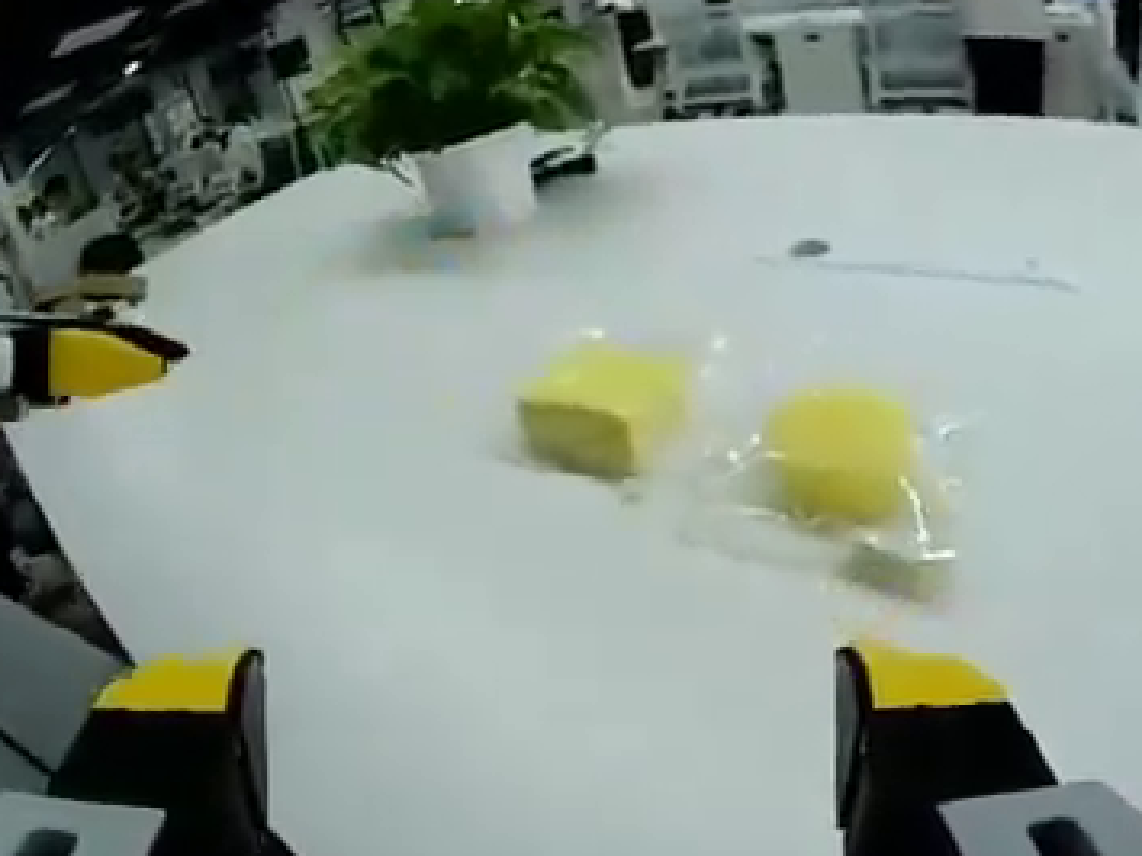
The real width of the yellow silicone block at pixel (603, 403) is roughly 9.7 cm.
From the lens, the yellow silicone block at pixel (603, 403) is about 39.4 cm away.
